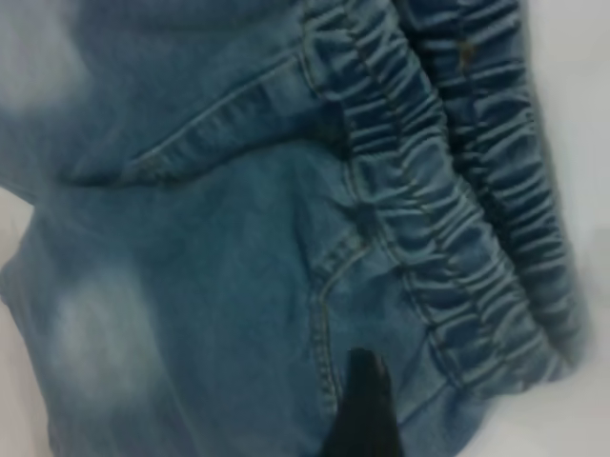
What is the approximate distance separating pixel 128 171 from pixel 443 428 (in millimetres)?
242

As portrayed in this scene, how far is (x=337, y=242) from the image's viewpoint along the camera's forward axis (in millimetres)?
237

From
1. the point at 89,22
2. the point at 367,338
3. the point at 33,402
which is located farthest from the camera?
the point at 33,402

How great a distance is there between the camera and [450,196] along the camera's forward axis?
0.646ft

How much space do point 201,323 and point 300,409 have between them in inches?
3.51

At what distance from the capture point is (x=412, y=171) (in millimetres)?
204

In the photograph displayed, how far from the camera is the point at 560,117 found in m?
0.18

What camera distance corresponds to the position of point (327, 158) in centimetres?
22.8

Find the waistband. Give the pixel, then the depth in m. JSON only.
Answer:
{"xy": [448, 238], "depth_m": 0.202}

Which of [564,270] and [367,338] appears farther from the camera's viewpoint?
[367,338]

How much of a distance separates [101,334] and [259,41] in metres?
0.30

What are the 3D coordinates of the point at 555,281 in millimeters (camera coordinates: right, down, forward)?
(83, 15, 190)

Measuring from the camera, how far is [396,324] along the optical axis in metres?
0.23

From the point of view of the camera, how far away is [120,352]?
44.4 cm

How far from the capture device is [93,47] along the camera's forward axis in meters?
0.35

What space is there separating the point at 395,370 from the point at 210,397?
0.16m

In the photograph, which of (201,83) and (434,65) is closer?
(434,65)

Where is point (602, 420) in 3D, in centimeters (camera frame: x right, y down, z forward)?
(10.1, 6.2, 19.4)
